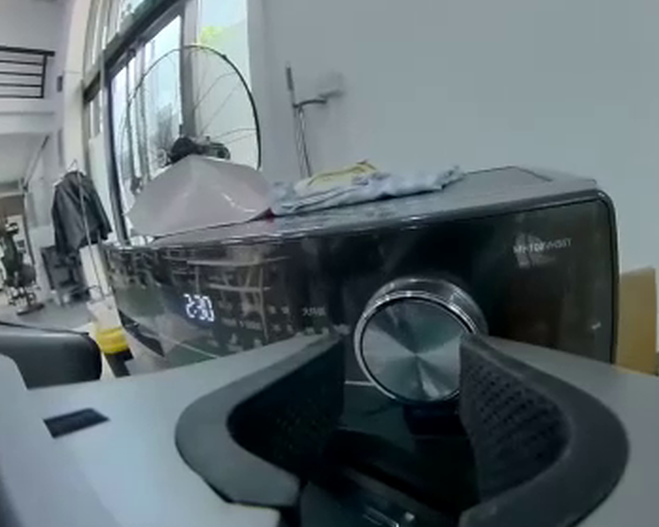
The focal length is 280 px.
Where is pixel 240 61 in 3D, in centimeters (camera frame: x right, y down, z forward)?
(-55.9, -107.5, 136.9)

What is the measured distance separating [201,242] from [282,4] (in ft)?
3.813

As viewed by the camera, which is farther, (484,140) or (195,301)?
(484,140)

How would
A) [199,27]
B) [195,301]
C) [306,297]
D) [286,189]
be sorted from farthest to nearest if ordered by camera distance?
[199,27] > [286,189] > [195,301] > [306,297]

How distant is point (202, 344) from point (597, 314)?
11.08 inches

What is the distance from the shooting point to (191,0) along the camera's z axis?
143.6 cm

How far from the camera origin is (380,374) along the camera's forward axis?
0.143 metres

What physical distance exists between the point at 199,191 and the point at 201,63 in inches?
69.77

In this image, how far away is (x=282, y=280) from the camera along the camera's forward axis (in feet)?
0.589

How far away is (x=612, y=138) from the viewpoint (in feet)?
1.591

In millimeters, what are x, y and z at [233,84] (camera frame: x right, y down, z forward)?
(-588, -951, 1415)

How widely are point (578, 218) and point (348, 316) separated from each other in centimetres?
12.7

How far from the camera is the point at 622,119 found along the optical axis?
44.9cm

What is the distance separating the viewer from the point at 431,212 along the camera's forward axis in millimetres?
131

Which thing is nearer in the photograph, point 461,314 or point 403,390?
point 461,314

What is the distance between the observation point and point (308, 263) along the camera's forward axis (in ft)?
0.544

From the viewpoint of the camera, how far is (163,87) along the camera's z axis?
1822 mm

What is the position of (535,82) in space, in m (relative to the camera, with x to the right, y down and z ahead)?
(0.557, -0.491, 0.545)

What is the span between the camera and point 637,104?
1.336 ft

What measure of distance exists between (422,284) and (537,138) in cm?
78.8

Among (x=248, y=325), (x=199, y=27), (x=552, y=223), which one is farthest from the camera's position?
(x=199, y=27)

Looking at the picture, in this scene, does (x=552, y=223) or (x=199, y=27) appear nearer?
(x=552, y=223)

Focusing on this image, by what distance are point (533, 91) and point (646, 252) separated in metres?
0.618
